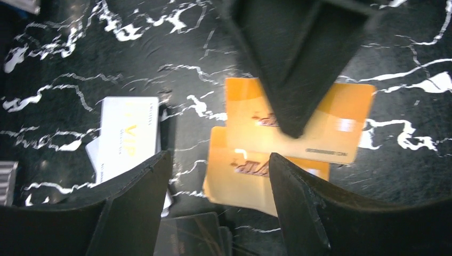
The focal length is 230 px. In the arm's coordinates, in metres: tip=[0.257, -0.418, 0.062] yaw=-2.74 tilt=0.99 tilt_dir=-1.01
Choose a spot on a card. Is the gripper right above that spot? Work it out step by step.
Card: at (327, 143)
Spot straight below the gripper: (225, 157)
Offset right in the picture ≈ 0.067 m
Offset up in the picture ≈ 0.010 m
Picture right, in the arm's axes = (cos(yaw), sin(yaw)) = (cos(-2.74), sin(-2.74)) = (-0.920, -0.391)
Picture up, in the arm's axes = (-sin(yaw), cos(yaw)) = (0.391, -0.920)
Move = offset right * picture right + offset up * picture up = 0.067 * (-0.920, -0.391) + 0.010 * (0.391, -0.920) = (-0.058, -0.035) m
New position = tip + move = (0.257, -0.418) + (-0.058, -0.035) = (0.199, -0.453) m
Distance to move = sqrt((-0.058)^2 + (-0.035)^2) = 0.068 m
Lined up (within 0.02 m)? 0.068 >= 0.02, so no
